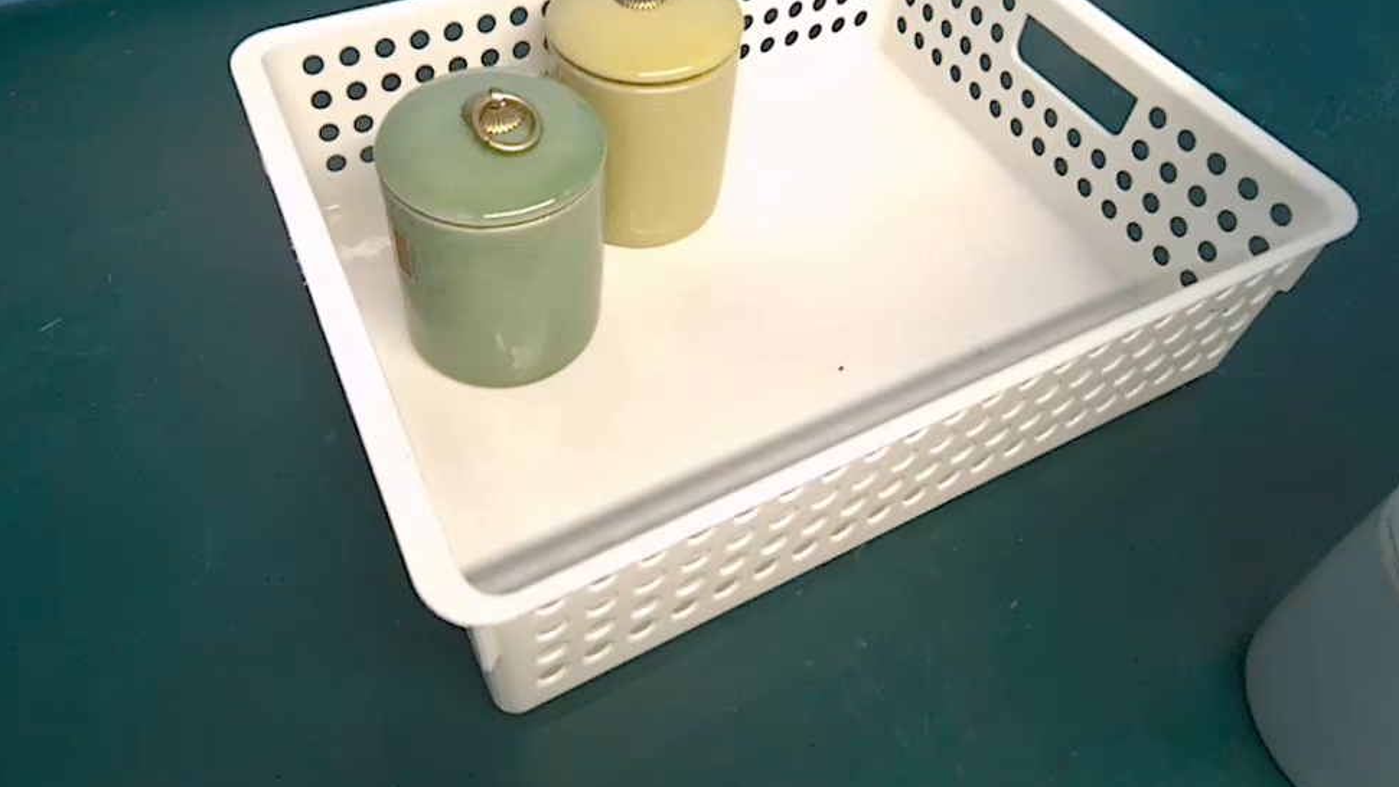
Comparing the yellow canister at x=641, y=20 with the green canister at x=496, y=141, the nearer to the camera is the green canister.
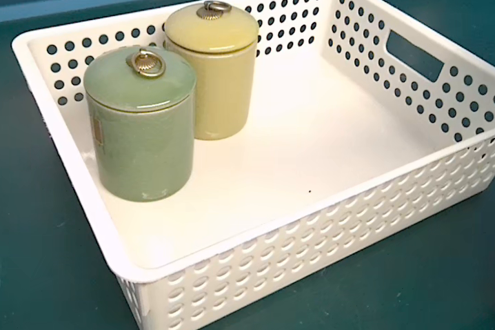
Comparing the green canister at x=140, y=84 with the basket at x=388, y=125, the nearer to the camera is the green canister.
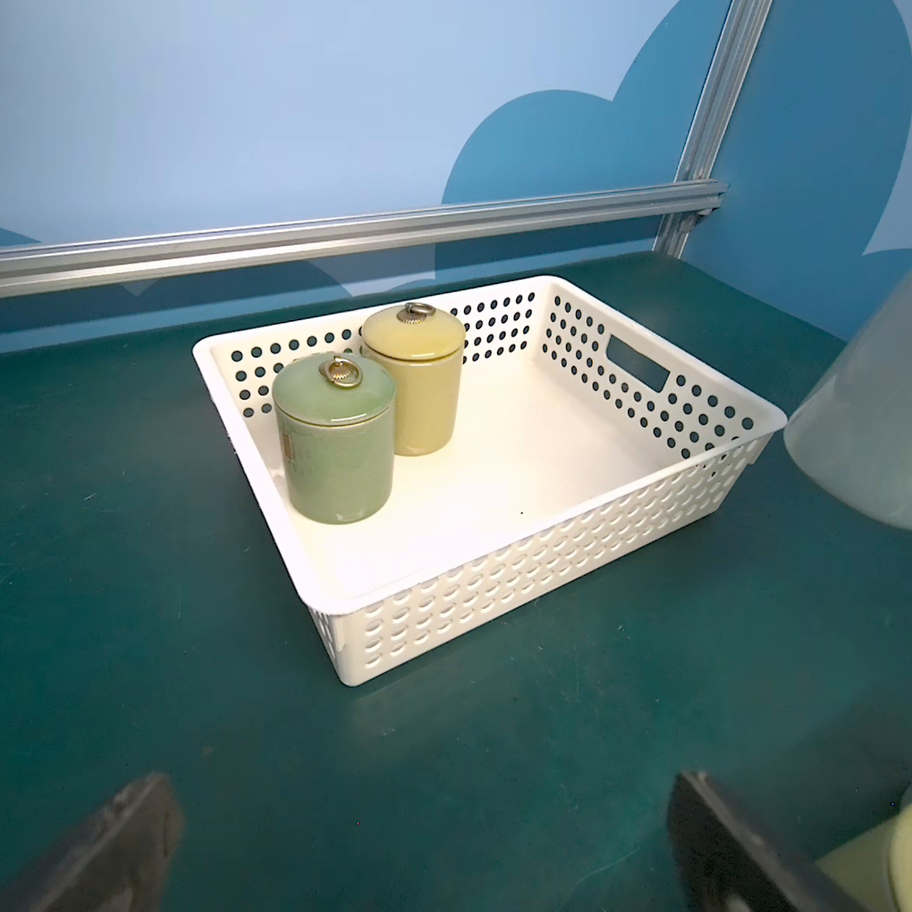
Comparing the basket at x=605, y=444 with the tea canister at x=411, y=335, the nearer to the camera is the tea canister.
